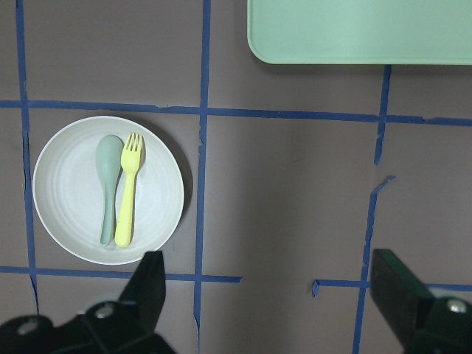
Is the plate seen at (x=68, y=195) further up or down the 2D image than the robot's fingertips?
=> The plate seen at (x=68, y=195) is further up in the 2D image.
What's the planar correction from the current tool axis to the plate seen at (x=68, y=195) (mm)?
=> Go 257 millimeters left and 53 millimeters down.
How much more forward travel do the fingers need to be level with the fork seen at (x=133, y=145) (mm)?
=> The fork seen at (x=133, y=145): 299 millimeters.
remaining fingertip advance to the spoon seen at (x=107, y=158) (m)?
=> 0.296 meters forward.
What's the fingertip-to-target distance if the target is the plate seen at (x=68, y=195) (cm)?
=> approx 40.2 centimeters
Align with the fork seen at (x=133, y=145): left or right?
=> left
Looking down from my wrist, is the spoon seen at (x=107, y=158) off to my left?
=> Yep
